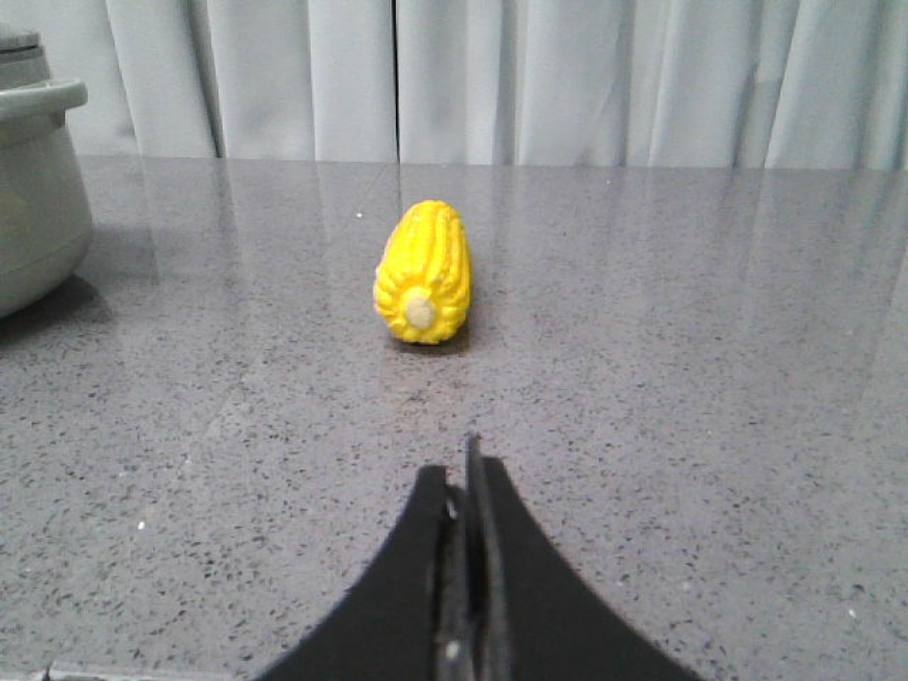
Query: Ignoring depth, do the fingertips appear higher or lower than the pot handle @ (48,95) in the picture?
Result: Lower
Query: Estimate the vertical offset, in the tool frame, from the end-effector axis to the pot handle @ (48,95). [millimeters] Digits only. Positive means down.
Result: -55
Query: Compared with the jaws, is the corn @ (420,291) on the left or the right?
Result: left
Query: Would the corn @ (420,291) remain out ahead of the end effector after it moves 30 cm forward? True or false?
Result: False
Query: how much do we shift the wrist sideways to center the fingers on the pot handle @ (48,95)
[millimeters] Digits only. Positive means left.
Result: 189
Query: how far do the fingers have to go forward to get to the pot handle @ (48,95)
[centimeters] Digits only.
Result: 24.0
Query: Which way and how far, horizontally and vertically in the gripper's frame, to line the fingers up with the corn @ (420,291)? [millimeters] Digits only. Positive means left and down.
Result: 19, 32
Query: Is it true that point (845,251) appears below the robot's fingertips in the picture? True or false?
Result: False
